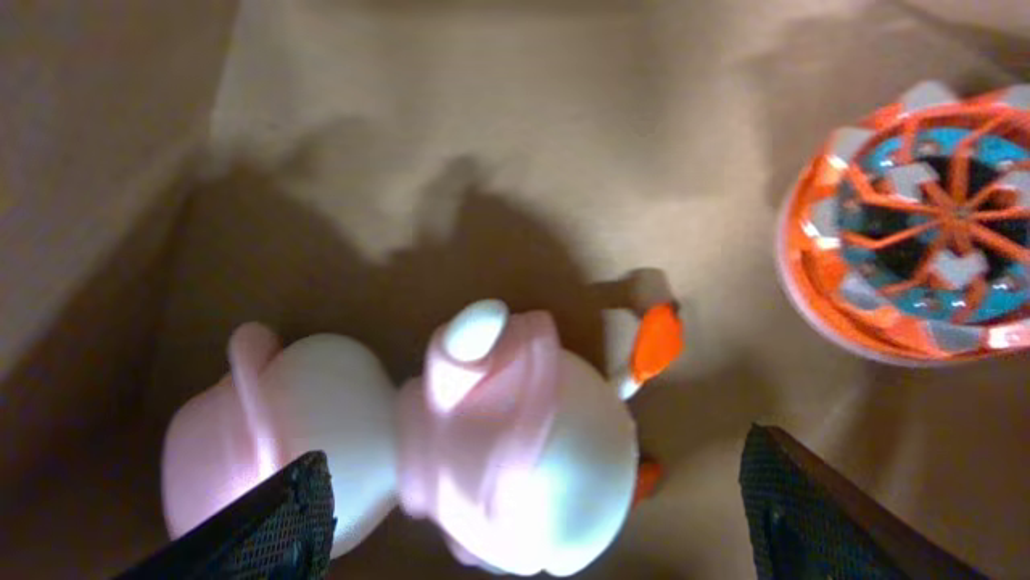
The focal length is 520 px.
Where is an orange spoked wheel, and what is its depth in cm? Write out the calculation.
Position in the image: (903, 248)
Endpoints: (903, 95), (903, 363)
Size in the image = 363 - 95 = 268 px
Actual size: about 5.6 cm
Distance from the camera = focal length * actual size / size in the image = 520 * 5.6 / 268 = 10.9 cm
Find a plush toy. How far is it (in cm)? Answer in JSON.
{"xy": [494, 448], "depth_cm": 11.5}
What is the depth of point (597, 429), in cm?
11.9
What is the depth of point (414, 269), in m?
0.140
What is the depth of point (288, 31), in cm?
11.9
